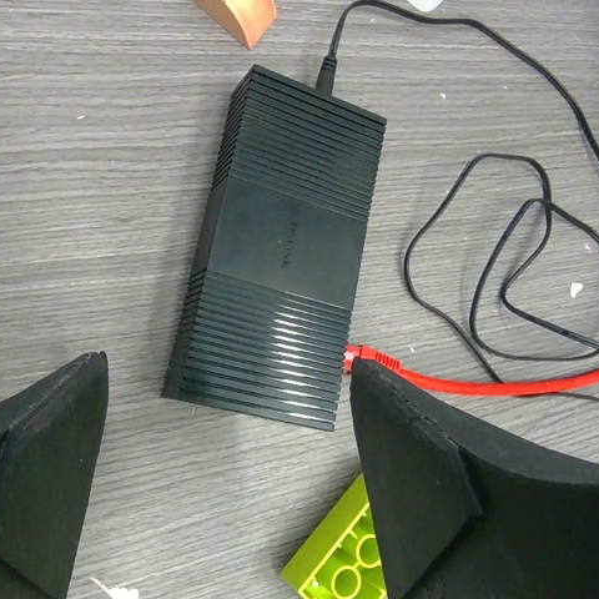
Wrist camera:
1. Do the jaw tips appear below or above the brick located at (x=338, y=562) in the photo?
Above
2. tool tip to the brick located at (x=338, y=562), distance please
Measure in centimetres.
About 11.6 centimetres
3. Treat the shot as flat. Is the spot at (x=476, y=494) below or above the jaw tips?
Below
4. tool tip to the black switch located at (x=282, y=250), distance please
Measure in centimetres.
About 7.8 centimetres
